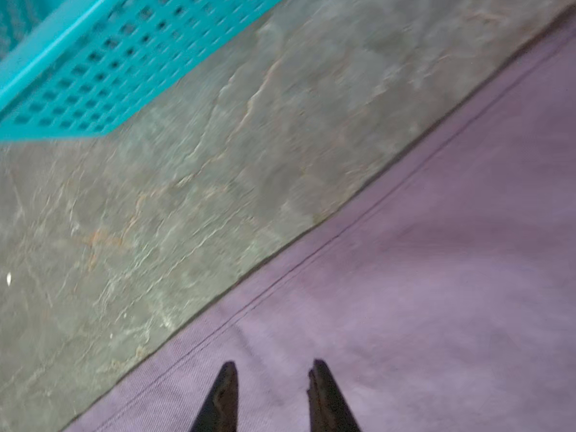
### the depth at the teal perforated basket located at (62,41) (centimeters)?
11.3

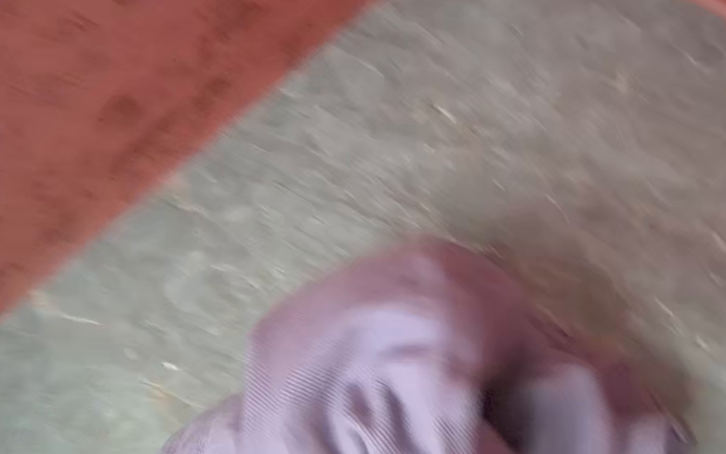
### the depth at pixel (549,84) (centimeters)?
44.0

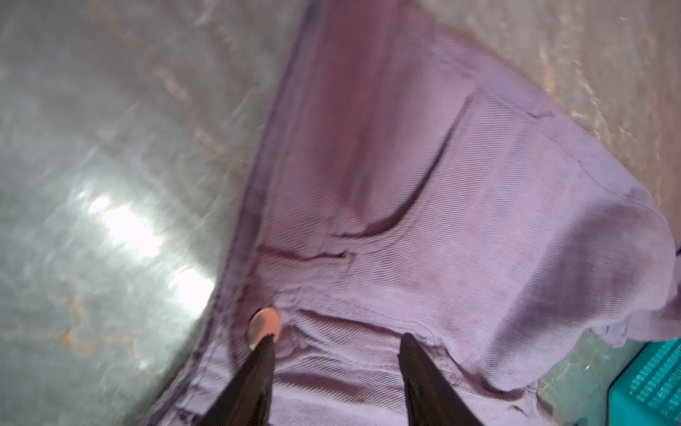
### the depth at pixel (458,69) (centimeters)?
12.8

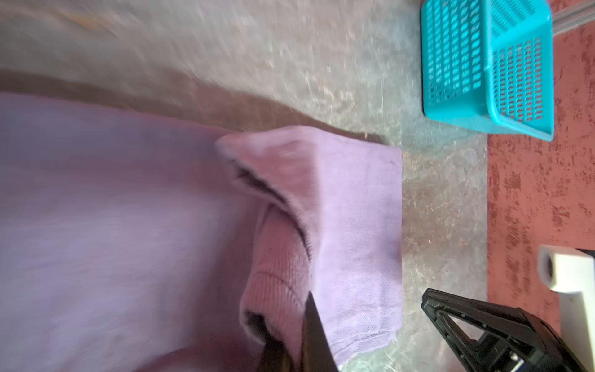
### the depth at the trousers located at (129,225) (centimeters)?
15.0

